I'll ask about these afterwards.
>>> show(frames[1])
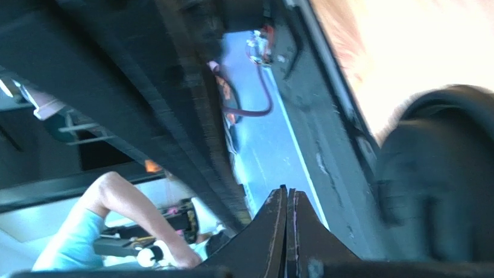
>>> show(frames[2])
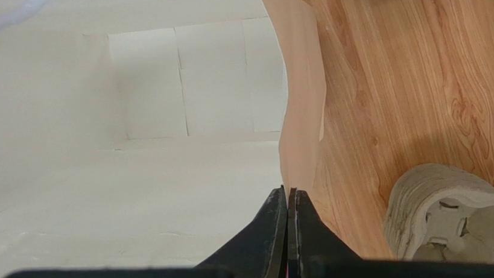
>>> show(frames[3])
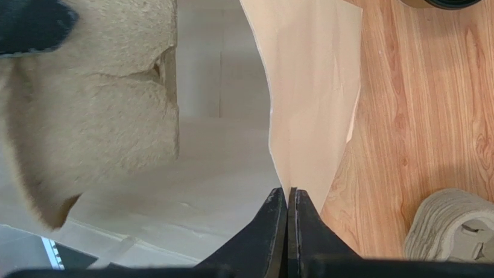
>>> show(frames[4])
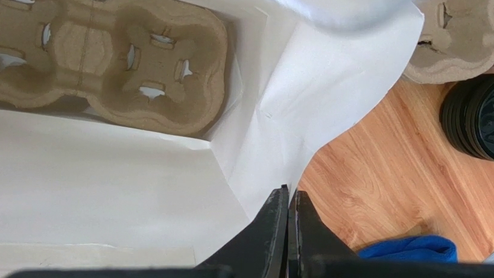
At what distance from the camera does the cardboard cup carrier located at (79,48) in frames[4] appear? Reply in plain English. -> 10.9 inches or so.
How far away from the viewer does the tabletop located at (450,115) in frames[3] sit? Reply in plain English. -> It's roughly 17.2 inches from the lens.
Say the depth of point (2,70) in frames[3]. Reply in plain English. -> I'd estimate 4.3 inches.
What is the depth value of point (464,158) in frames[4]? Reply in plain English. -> The camera is 16.9 inches from point (464,158) in frames[4].
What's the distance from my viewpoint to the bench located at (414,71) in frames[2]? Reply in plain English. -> 15.8 inches, roughly.
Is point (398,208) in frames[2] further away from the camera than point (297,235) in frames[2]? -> yes
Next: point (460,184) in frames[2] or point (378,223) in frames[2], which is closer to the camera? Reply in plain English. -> Point (460,184) in frames[2] is the nearer one.
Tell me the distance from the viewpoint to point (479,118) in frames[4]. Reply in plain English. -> 13.4 inches or so.
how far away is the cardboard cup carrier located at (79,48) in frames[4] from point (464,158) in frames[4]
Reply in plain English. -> Roughly 15.9 inches.
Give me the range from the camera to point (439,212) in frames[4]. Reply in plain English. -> Depth: 17.2 inches.
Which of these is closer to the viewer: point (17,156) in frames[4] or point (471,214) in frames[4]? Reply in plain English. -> Point (17,156) in frames[4] is closest.
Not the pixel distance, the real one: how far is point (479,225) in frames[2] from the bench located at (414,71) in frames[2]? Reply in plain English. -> roughly 6.7 inches
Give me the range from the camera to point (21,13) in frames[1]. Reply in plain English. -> The camera is 4.0 inches from point (21,13) in frames[1].
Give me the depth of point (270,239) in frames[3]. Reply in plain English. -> I'd say 3.6 inches.
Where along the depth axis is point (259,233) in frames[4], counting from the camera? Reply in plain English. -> About 3.8 inches from the camera.
